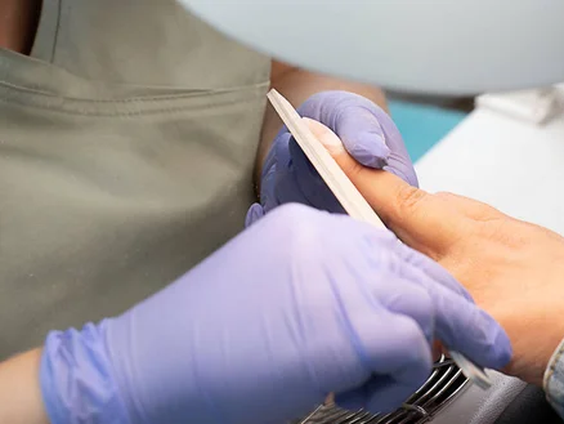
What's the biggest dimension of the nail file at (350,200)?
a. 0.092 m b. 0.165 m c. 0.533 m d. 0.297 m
b

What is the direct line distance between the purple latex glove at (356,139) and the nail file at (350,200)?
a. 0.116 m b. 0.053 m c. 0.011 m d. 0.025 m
b

